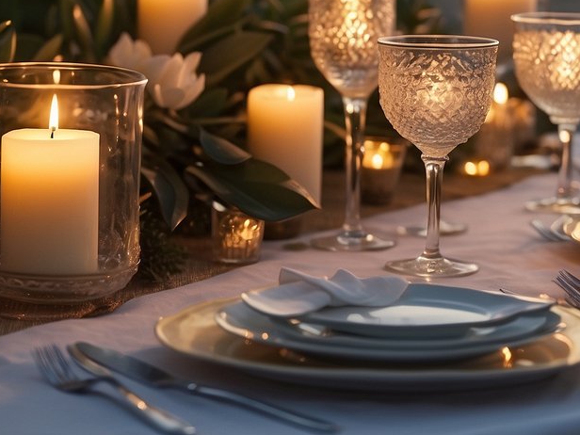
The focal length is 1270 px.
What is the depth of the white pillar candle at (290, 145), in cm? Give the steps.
Edges: (318, 87), (314, 204)
True span ≈ 14.7 cm
Span in the image = √((318 − 314)² + (204 − 87)²) = 117 px
Depth = focal length × true span ÷ span in the image = 1270 × 14.7 ÷ 117 = 159.6 cm
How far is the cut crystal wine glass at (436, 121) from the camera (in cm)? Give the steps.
Edges: (440, 34), (431, 278)
True span ≈ 25.0 cm
Span in the image = √((440 − 431)² + (278 − 34)²) = 244 px
Depth = focal length × true span ÷ span in the image = 1270 × 25.0 ÷ 244 = 130.1 cm
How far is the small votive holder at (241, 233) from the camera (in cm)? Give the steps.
Edges: (233, 208), (233, 264)
True span ≈ 6.3 cm
Span in the image = 264 − 208 = 56 px
Depth = focal length × true span ÷ span in the image = 1270 × 6.3 ÷ 56 = 142.9 cm
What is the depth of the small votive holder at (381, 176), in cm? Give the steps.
Edges: (385, 140), (377, 206)
True span ≈ 9.3 cm
Span in the image = √((385 − 377)² + (206 − 140)²) = 66 px
Depth = focal length × true span ÷ span in the image = 1270 × 9.3 ÷ 66 = 179.0 cm
